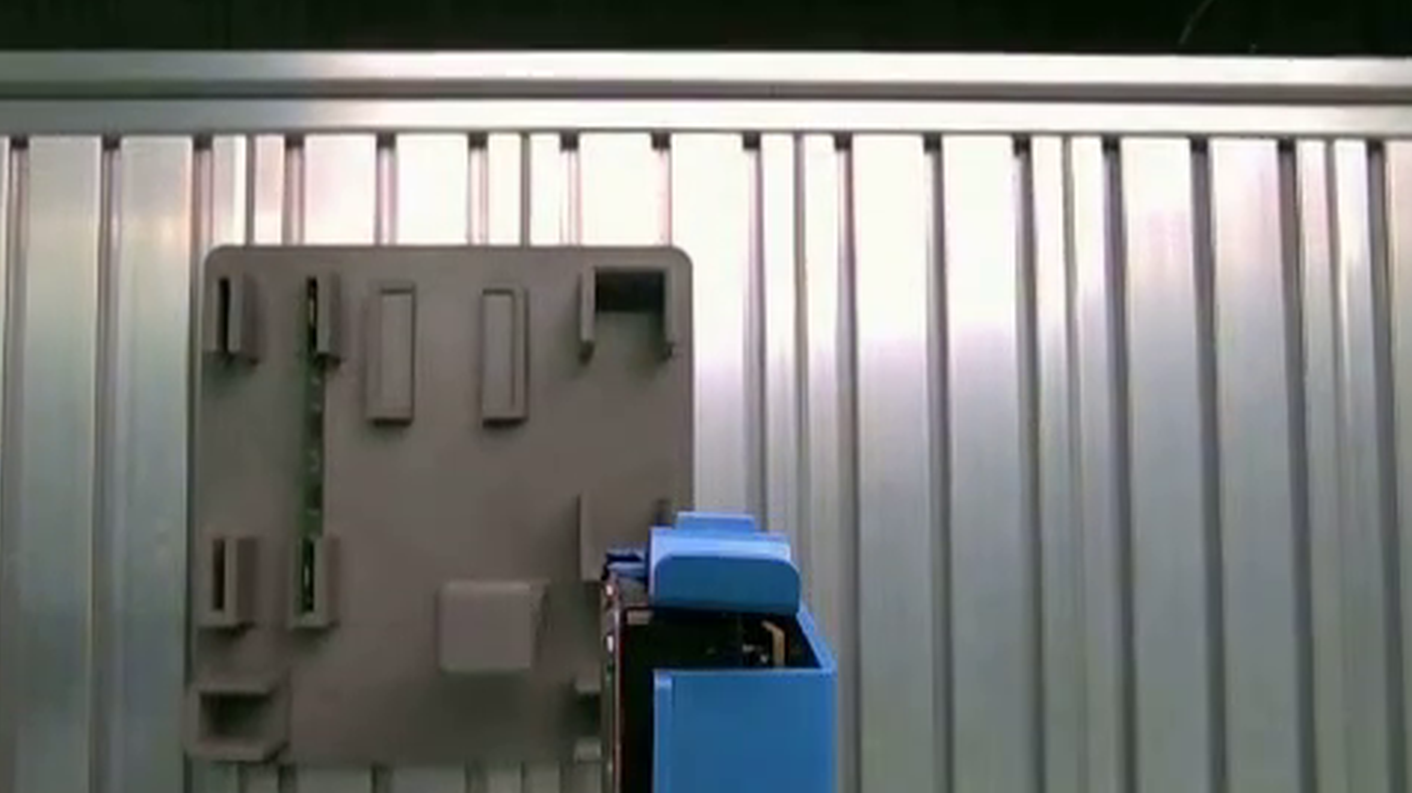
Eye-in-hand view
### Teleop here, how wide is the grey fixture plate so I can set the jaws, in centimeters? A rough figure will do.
About 21cm.

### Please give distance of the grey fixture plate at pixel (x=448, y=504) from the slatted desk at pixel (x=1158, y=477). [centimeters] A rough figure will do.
About 31cm.

